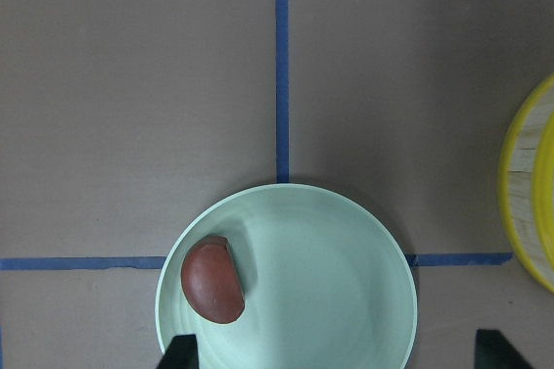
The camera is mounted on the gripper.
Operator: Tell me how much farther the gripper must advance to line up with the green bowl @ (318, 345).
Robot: Still 0.200 metres.
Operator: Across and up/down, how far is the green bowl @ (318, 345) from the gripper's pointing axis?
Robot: Go 0.003 metres to the right and 0.098 metres down.
